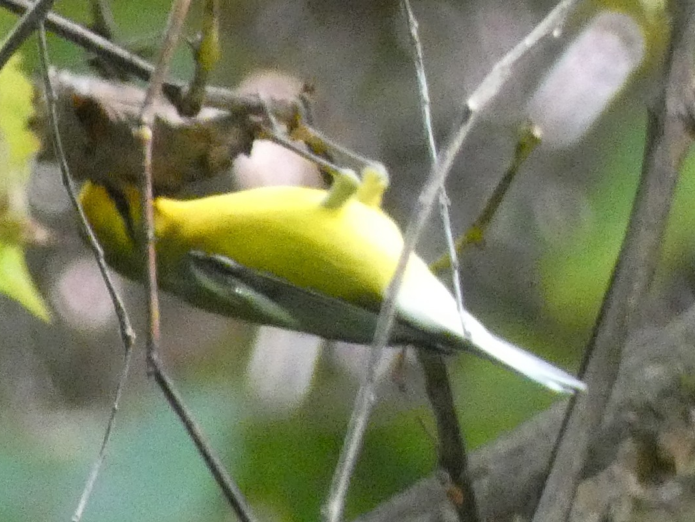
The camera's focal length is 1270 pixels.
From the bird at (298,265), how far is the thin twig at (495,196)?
0.060 metres
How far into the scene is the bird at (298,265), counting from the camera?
0.258 metres
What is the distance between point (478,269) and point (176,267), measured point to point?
0.109 metres
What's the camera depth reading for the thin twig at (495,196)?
0.294 metres
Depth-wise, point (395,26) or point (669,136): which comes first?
point (669,136)
